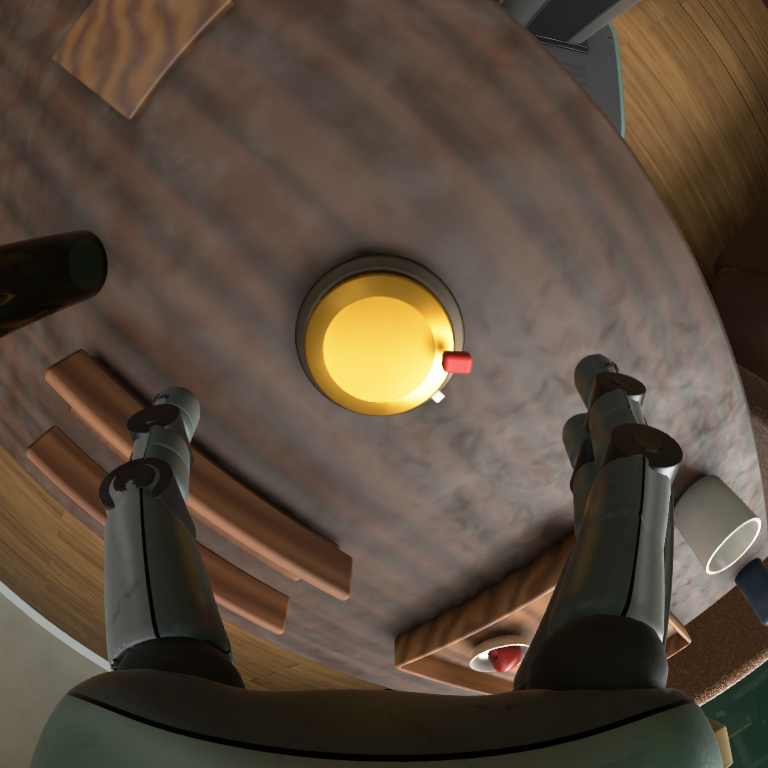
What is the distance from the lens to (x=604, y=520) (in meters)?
0.053

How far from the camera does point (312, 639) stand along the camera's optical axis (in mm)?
455

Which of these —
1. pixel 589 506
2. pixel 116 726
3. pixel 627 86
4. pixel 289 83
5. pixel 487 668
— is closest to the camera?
pixel 116 726

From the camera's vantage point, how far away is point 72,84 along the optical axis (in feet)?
0.589

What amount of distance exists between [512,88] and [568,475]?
330 mm

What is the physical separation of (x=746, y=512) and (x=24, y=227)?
0.779 m

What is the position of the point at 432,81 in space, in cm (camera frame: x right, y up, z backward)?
(3.2, 20.2, -20.3)

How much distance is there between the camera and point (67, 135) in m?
0.200

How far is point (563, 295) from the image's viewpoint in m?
0.264

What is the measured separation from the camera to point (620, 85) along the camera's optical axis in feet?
1.902

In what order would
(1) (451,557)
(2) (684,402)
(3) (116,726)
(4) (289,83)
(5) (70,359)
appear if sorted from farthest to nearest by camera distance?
(1) (451,557)
(2) (684,402)
(5) (70,359)
(4) (289,83)
(3) (116,726)

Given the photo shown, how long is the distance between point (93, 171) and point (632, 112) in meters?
1.309

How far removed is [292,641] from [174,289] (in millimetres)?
485

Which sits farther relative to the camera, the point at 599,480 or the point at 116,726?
the point at 599,480

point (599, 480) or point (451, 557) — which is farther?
point (451, 557)

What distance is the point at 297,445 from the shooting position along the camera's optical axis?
12.49 inches

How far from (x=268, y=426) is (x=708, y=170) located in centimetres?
150.5

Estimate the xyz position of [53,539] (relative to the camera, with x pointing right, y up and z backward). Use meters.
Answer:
(-1.962, -0.923, -1.575)

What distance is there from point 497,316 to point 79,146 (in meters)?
0.370

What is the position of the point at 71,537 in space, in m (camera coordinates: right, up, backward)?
(-1.742, -0.856, -1.545)

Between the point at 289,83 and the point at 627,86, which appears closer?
the point at 289,83

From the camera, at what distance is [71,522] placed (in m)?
1.490

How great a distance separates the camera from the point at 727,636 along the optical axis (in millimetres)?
637
